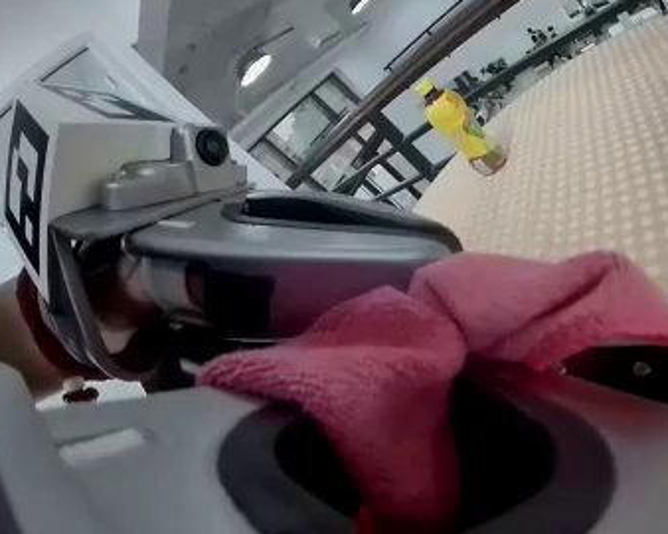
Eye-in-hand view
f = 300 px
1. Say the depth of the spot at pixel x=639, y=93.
27.3cm, roughly.
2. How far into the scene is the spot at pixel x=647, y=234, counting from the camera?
It's 22.0cm away.
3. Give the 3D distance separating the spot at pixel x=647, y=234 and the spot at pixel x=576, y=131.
Around 28.9cm.
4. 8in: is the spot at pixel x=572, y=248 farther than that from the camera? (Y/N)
Y
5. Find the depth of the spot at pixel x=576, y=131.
It's about 38.5cm away.
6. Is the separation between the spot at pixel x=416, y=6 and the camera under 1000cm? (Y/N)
Y
